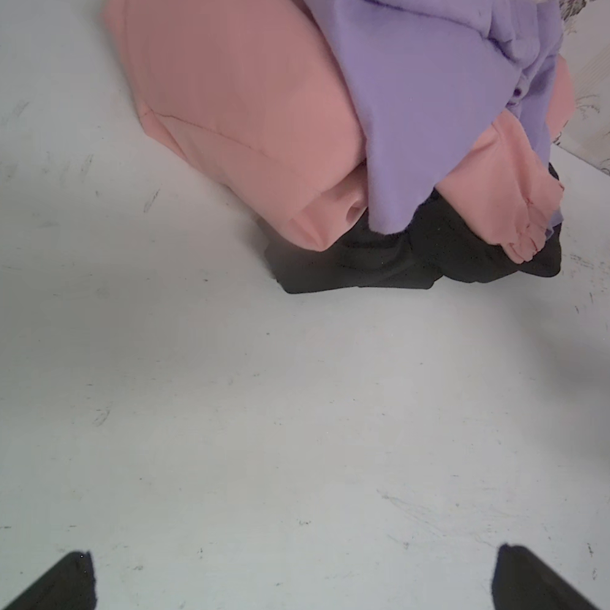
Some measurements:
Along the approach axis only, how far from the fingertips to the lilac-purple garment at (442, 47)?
21.5 centimeters
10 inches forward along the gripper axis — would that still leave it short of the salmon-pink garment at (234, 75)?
no
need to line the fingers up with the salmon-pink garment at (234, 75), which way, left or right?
left
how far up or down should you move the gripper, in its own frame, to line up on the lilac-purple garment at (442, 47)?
up 12.0 centimeters
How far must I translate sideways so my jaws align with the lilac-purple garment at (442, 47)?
right 8.5 centimeters
